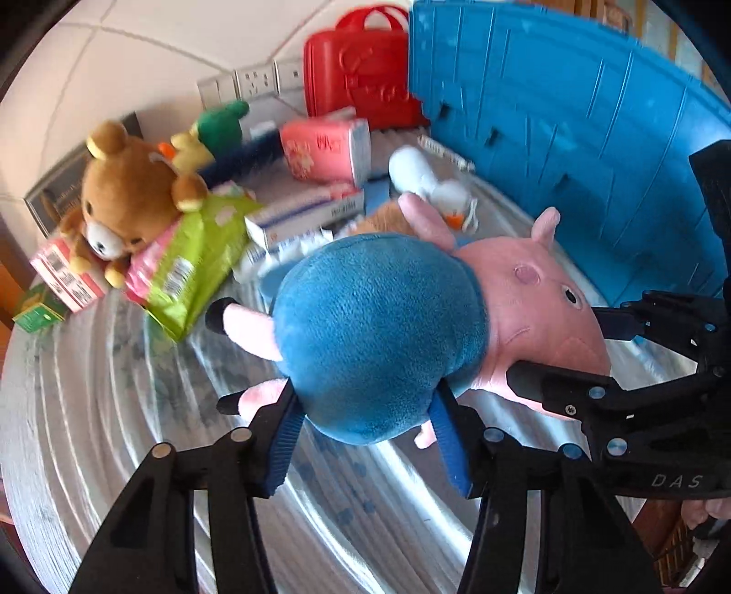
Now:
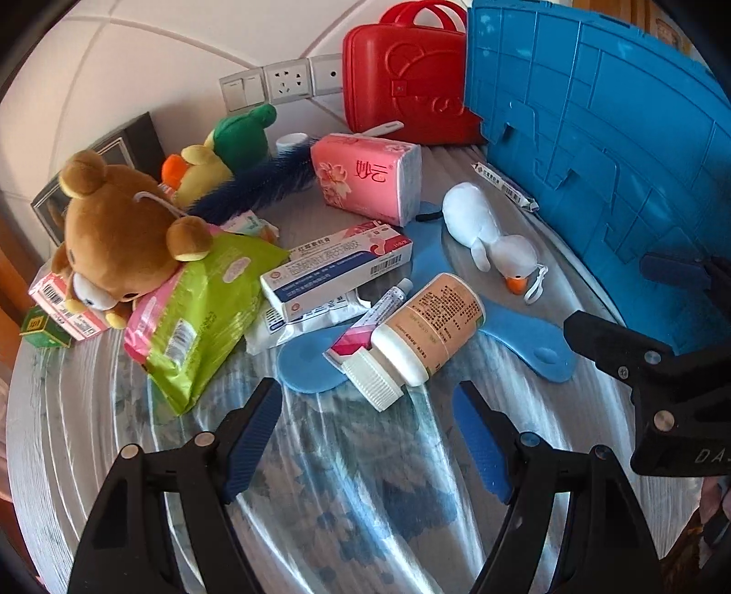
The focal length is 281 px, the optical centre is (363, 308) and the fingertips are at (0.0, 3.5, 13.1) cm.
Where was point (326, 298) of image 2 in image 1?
[297, 231]
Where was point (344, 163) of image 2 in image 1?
[307, 139]
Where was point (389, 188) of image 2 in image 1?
[343, 156]
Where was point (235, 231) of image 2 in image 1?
[220, 195]
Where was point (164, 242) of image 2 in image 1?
[170, 193]
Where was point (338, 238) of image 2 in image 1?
[305, 193]
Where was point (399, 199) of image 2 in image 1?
[352, 164]
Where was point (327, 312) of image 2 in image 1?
[298, 243]
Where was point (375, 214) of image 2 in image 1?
[333, 178]
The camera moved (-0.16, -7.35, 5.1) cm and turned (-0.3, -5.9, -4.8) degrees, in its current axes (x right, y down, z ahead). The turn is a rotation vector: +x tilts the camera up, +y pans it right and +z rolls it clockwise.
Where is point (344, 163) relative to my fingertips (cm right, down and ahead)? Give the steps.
Same point in image 1: (307, 139)
Lens distortion: too large to triangulate
Depth ≈ 26.5 cm
Right of the camera ≈ -1.9 cm
Down from the camera ≈ -15.1 cm
From the fingertips = (right, down, depth) - fingertips = (-1.9, -15.1, 26.5) - (0.0, 3.5, 13.1) = (-1.9, -18.6, 13.4) cm
Between the fingers? no
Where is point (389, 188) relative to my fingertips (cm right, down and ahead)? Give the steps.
Same point in image 1: (343, 156)
Lens distortion: too large to triangulate
Depth ≈ 25.9 cm
Right of the camera ≈ 2.5 cm
Down from the camera ≈ -11.8 cm
From the fingertips = (right, down, depth) - fingertips = (2.5, -11.8, 25.9) - (0.0, 3.5, 13.1) = (2.5, -15.3, 12.8) cm
Between the fingers? no
